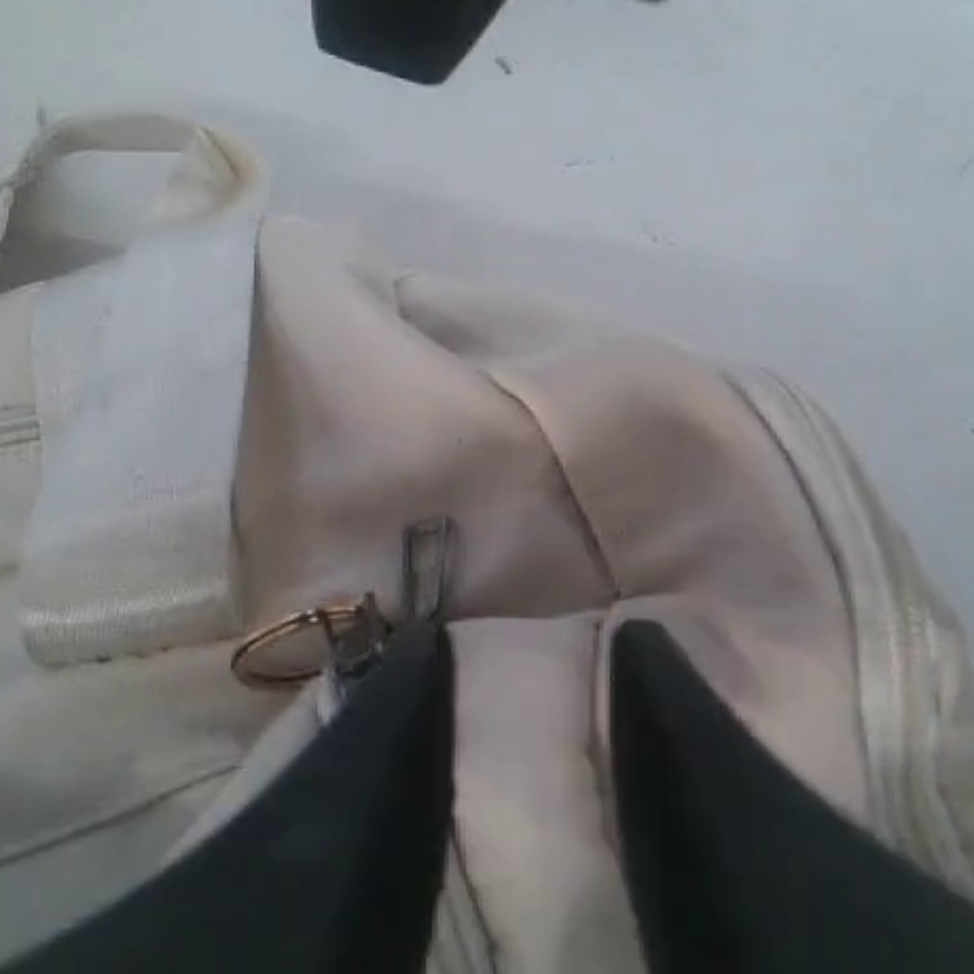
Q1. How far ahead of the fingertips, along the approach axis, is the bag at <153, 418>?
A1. 12.5 cm

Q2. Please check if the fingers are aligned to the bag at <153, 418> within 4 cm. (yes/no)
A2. no

